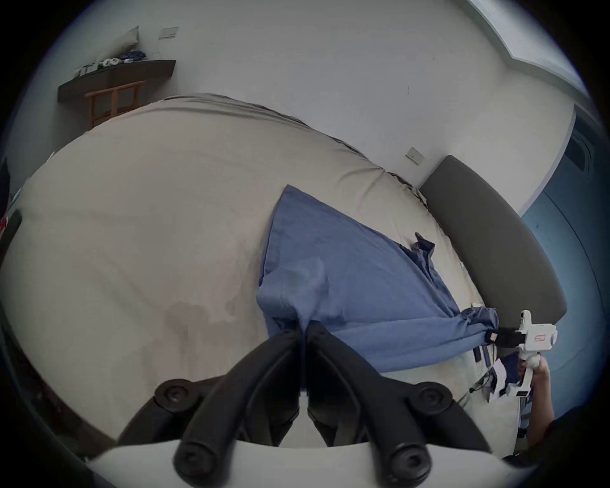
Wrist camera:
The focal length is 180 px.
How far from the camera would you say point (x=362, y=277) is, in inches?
around 13.4 in
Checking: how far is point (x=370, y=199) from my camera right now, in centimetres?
around 65.0 cm
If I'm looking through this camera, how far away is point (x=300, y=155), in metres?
around 0.629 m
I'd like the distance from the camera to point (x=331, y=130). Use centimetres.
around 112.3 cm
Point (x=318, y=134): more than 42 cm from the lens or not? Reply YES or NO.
YES
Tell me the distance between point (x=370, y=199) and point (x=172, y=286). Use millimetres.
around 664 mm
